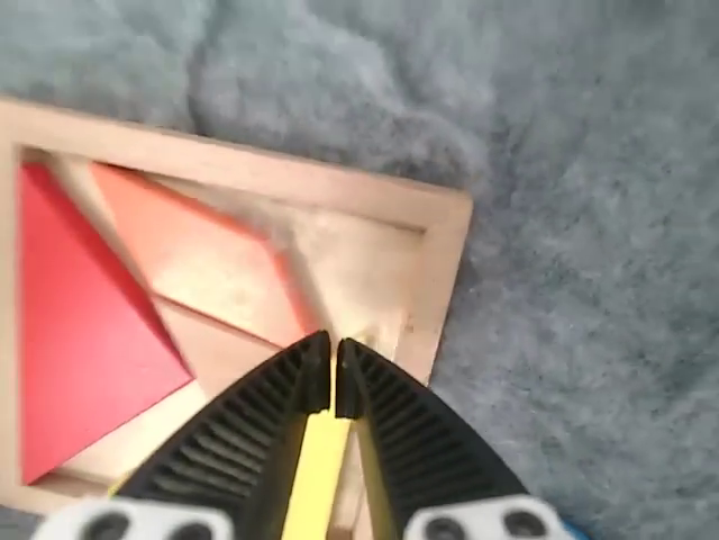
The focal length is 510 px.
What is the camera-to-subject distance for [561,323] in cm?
14.0

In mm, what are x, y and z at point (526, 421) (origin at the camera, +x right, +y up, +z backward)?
(50, -46, -148)

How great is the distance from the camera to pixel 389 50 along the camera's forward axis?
12.2 cm

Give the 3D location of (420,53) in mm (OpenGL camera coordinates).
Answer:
(16, 50, -122)

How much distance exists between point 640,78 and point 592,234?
0.039 m

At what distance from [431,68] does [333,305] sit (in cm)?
6.6

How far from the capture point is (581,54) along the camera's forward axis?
121 mm

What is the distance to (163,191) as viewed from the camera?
134 mm

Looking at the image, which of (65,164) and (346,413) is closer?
(346,413)

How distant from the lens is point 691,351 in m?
0.139

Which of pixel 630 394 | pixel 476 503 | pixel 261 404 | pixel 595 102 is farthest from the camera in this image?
pixel 630 394

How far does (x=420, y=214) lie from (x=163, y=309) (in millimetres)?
76

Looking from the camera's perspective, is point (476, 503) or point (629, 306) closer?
point (476, 503)

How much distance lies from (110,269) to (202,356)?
0.113ft

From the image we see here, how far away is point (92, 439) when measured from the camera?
0.506ft

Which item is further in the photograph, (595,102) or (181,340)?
(181,340)

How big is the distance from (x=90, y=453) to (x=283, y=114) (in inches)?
4.81

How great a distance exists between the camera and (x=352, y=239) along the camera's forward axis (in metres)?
0.135

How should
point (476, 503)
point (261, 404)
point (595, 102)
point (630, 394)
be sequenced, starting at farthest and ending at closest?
point (630, 394) → point (595, 102) → point (261, 404) → point (476, 503)

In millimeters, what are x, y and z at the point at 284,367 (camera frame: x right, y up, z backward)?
(-15, -23, -113)

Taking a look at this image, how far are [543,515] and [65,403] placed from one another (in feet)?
0.446

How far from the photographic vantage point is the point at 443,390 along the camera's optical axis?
5.82 inches

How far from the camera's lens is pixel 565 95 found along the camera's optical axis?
12.4 cm
